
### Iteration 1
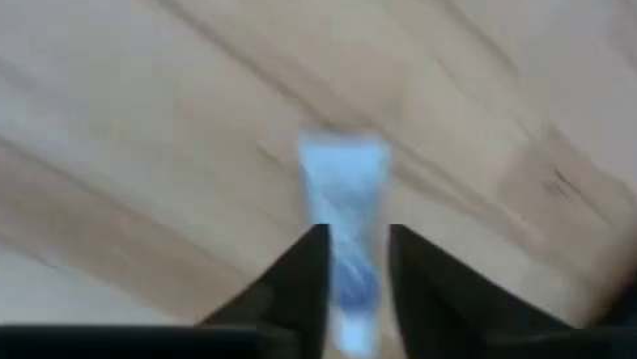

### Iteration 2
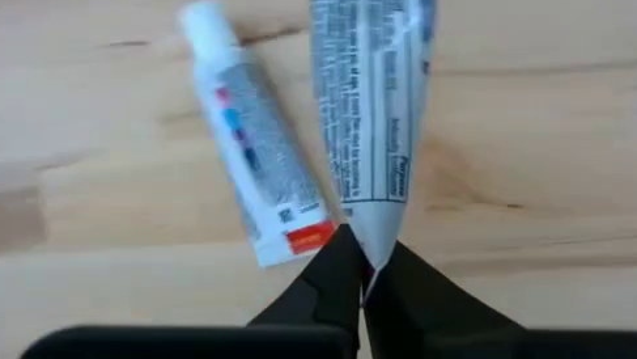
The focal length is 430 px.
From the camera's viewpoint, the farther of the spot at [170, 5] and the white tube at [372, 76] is the spot at [170, 5].
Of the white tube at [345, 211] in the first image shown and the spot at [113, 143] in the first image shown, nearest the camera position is the spot at [113, 143] in the first image shown.
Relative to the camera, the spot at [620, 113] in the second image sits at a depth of 14.1 cm.
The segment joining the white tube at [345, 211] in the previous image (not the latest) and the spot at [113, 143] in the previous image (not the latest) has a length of 10.2 cm.
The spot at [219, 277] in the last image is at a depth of 17.5 cm.
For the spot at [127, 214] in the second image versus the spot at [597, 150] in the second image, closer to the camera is the spot at [597, 150] in the second image.
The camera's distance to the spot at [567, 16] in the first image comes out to 18.7 cm.
